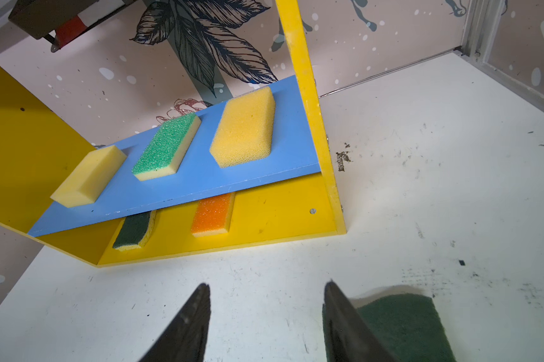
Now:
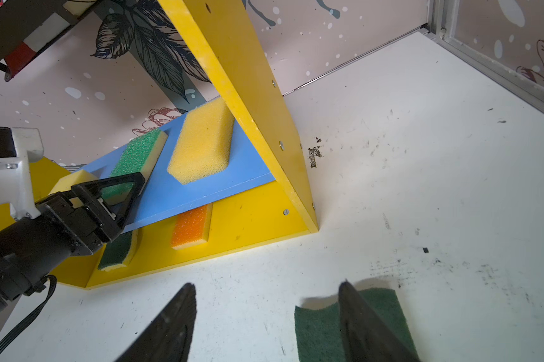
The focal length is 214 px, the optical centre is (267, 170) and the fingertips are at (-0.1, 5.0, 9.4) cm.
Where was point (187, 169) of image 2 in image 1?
[230, 151]
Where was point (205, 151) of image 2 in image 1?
[250, 135]
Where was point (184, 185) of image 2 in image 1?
[223, 169]
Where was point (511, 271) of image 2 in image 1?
out of view
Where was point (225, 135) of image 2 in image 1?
[269, 124]
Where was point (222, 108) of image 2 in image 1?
[266, 99]
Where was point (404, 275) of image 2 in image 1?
[439, 286]
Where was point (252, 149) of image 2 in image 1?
[304, 136]
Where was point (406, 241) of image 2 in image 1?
[441, 252]
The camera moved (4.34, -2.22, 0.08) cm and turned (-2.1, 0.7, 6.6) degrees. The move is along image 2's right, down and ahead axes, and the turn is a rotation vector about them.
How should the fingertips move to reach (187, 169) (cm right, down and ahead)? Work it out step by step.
Same point in image 1: (230, 151)
Lens distortion: small
Without the rotation = (230, 151) rotated by (2.1, -0.7, -6.6) degrees = (225, 148)
Shift in x = 225 - 187 = 38 px
Pixels from centre = 225 - 267 = -42 px
Depth = (focal length × move right - pixels from centre × move ahead) / shift = (214 × 4.34 - (-42) × 0.08) / 38 = (928.76 - (-3.36)) / 38 = 932.12 / 38 = 24.5 cm
Right of the camera = (x - centre x) × depth / focal length = (187 - 267) × 24.5 / 214 = -9.2 cm
Down from the camera = (y - centre y) × depth / focal length = (169 - 170) × 24.5 / 214 = -0.1 cm
Offset = (right, down, depth) - fingertips = (-9.2, -0.1, 24.5) - (-0.1, 5.0, 9.4) = (-9.1, -5.1, 15.1) cm
If I closed now, would that point be between the fingertips? no
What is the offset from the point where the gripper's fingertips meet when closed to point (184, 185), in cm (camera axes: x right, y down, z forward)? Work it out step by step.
Same point in image 1: (223, 169)
Lens distortion: small
Without the rotation = (223, 169) rotated by (2.1, -0.7, -6.6) degrees = (220, 166)
Shift in x = 220 - 184 = 36 px
Pixels from centre = 220 - 267 = -47 px
Depth = (focal length × move right - pixels from centre × move ahead) / shift = (214 × 4.34 - (-47) × 0.08) / 36 = (928.76 - (-3.76)) / 36 = 932.52 / 36 = 25.9 cm
Right of the camera = (x - centre x) × depth / focal length = (184 - 267) × 25.9 / 214 = -10.0 cm
Down from the camera = (y - centre y) × depth / focal length = (185 - 170) × 25.9 / 214 = 1.8 cm
Offset = (right, down, depth) - fingertips = (-10.0, 1.8, 25.9) - (-0.1, 5.0, 9.4) = (-9.9, -3.2, 16.5) cm
If I closed now, would that point be between the fingertips? no
